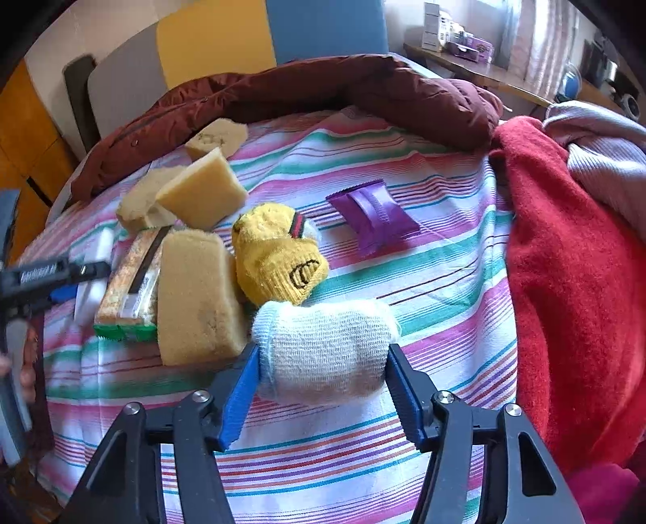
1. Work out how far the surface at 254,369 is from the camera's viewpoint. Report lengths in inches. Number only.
4.0
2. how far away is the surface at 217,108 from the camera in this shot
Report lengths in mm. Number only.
268
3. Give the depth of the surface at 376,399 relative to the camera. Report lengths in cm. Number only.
13.5
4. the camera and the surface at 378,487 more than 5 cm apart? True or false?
True
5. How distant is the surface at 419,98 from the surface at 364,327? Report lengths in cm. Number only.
24.8
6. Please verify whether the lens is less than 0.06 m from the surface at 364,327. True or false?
False
